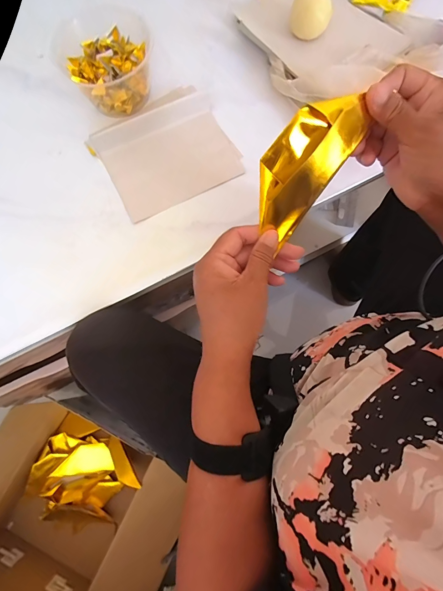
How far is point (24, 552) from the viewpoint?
689mm

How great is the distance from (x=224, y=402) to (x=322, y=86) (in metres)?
0.458

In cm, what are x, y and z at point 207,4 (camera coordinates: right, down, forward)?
(-2.4, -50.7, 51.5)

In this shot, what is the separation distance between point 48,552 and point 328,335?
82.8 cm

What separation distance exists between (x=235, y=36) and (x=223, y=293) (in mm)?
489

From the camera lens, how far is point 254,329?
0.252 metres

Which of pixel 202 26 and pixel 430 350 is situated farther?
pixel 202 26

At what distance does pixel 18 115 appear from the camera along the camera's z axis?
489 mm

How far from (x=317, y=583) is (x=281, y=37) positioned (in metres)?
0.652

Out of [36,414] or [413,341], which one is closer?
[413,341]

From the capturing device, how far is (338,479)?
0.664ft

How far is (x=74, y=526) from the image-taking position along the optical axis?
2.393 feet

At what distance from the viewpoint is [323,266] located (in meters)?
0.814

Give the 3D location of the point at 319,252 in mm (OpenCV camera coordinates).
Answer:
(250, -111, 766)

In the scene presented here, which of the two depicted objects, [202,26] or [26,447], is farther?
[26,447]

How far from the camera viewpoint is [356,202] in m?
0.757

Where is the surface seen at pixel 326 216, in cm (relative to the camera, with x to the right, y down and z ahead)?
(26.7, -20.1, 76.4)

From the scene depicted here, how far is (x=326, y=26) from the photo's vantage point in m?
0.454

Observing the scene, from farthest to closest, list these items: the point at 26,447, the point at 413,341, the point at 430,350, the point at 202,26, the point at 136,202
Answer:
the point at 26,447 > the point at 202,26 > the point at 136,202 > the point at 413,341 > the point at 430,350

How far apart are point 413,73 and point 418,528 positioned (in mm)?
319

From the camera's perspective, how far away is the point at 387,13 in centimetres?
46.3

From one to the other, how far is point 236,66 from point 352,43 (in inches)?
7.12

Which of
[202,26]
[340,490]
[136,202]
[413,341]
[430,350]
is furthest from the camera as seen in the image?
[202,26]
